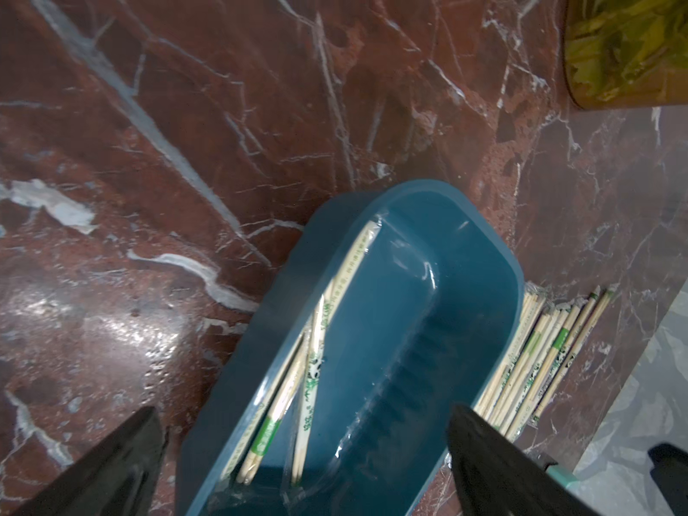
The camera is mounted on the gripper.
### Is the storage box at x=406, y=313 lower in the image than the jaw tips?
No

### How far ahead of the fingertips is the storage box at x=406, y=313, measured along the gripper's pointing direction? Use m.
About 0.129 meters

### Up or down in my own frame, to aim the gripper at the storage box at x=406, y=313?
Down

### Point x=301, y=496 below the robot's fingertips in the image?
Yes

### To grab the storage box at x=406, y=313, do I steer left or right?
Right

